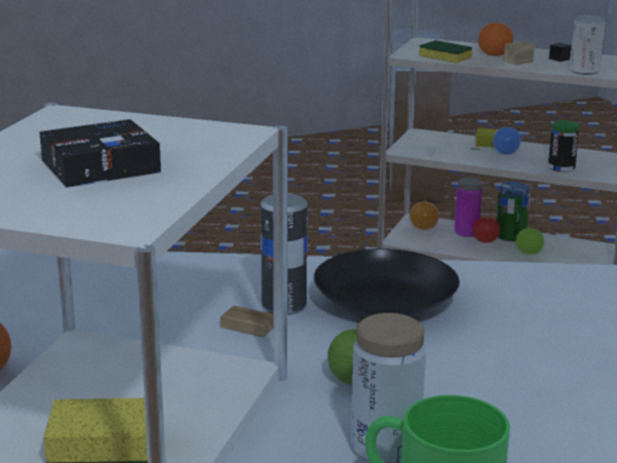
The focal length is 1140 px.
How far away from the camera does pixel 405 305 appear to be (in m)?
1.335

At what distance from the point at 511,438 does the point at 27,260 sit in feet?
2.247

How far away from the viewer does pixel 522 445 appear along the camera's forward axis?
1.075 m

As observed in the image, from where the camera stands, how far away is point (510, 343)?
1.260m

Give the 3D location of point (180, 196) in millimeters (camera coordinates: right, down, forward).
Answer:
(-103, -28, 913)

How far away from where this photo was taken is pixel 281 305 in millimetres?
1147

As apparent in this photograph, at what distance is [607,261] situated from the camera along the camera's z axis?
110.30 inches

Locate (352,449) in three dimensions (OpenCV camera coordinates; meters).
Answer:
(0.041, 0.204, 1.066)

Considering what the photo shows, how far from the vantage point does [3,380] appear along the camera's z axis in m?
1.176

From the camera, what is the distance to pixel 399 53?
2.737 m

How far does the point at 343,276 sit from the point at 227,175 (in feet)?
1.477

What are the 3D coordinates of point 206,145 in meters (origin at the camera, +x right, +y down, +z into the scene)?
(-0.092, -0.078, 1.032)

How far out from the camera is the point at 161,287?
1.383 m

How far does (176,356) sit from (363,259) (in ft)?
1.033

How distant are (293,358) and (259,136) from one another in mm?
281

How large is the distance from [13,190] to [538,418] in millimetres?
549

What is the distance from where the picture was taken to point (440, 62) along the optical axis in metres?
2.667
